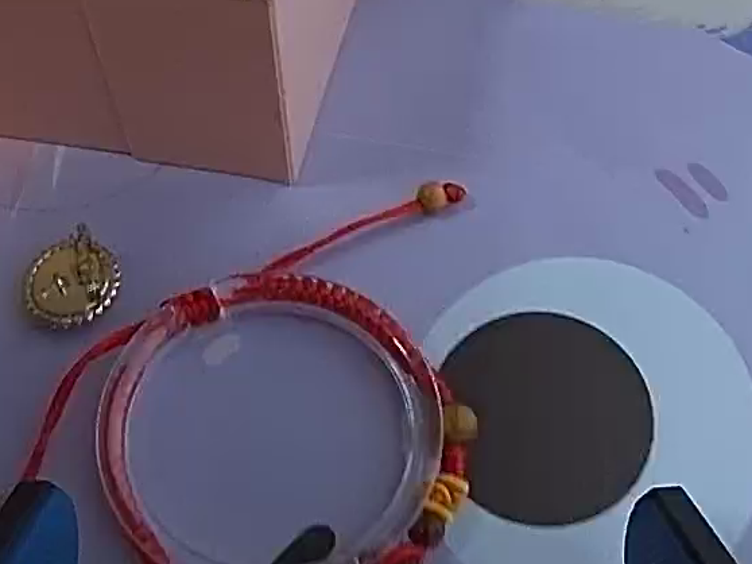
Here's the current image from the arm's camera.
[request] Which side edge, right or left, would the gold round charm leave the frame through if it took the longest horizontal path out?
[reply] right
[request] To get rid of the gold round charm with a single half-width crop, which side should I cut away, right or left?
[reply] left
